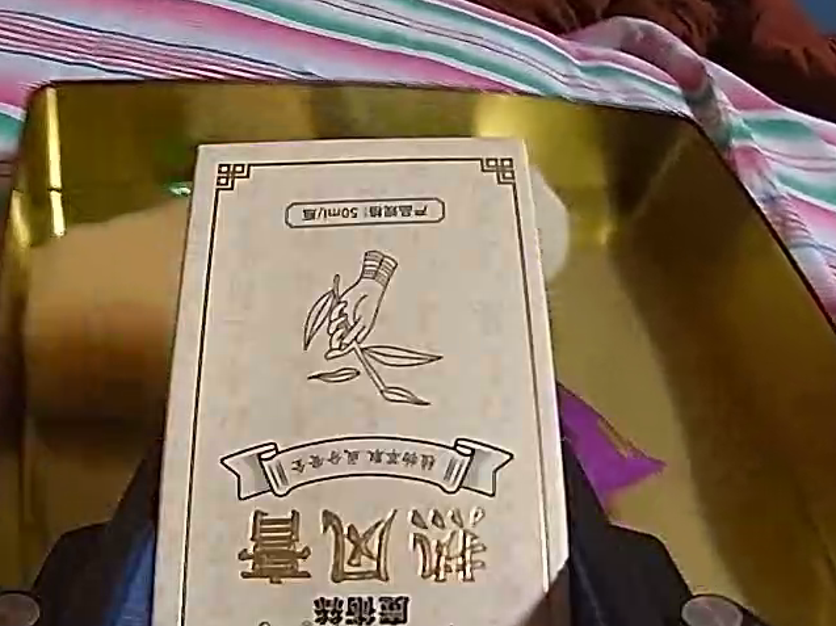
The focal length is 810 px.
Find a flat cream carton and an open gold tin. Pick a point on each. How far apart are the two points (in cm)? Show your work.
Flat cream carton: at (370, 480), depth ≈ 9.7 cm
Open gold tin: at (797, 373), depth ≈ 27.7 cm
Offset in the image plane ≈ 17.0 cm
Depth offset = 27.7 − 9.7 = 18.0 cm
Distance = √(offset in the image plane² + depth offset²) = √(17.0² + 18.0²) = 24.8 cm
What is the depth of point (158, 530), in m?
0.095
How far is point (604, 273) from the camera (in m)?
0.335
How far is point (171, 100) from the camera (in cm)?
28.0
